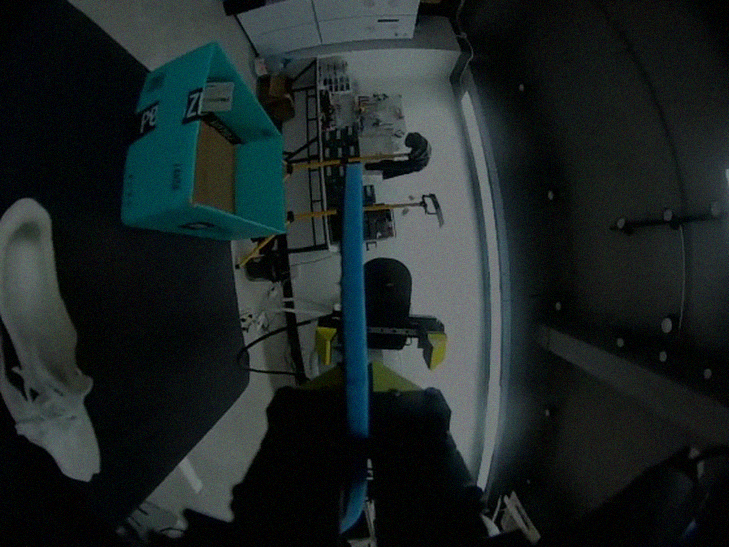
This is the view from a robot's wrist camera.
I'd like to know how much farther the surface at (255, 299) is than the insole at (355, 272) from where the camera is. 2.37 m
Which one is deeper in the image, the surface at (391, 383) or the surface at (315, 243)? the surface at (315, 243)
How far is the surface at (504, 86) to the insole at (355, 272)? 4.14 m
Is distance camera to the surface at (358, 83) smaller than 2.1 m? no
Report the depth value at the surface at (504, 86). 2.72 m
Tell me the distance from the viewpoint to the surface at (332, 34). 2.16 m
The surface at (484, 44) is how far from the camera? 2.40 m
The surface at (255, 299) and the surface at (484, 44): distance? 4.19 m
